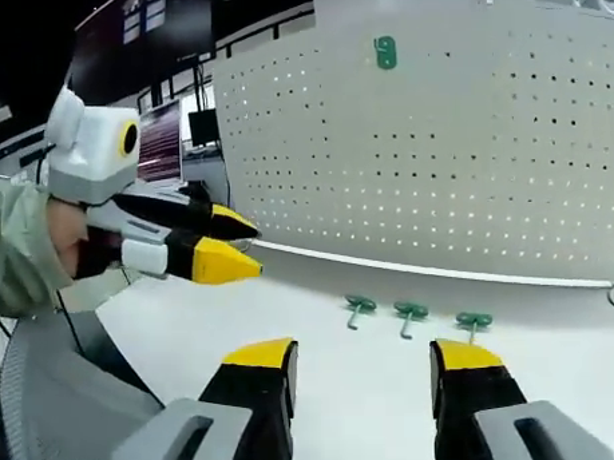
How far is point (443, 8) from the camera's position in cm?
22.4

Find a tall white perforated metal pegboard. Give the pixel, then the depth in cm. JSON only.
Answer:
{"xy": [476, 135], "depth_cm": 27.4}

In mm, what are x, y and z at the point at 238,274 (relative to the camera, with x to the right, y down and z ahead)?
(-47, 30, 187)

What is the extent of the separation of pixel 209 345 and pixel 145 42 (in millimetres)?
736

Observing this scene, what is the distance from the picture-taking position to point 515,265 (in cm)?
30.9

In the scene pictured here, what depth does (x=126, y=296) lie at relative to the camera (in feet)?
1.545

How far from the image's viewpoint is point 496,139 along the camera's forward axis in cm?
26.1

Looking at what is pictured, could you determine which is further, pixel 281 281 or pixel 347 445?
pixel 281 281

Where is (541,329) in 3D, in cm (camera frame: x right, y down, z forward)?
(26.1, 12.5, 23.0)

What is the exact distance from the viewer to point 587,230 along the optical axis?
22.7 centimetres

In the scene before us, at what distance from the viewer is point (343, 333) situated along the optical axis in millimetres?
323

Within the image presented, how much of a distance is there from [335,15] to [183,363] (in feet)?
10.181

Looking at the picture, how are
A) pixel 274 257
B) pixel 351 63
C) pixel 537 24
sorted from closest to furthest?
pixel 537 24 < pixel 351 63 < pixel 274 257

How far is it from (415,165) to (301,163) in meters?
0.179

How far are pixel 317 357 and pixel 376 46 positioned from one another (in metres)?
0.379

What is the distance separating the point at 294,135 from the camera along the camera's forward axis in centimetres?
41.9

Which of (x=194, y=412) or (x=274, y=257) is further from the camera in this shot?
(x=274, y=257)

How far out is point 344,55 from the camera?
1.048ft
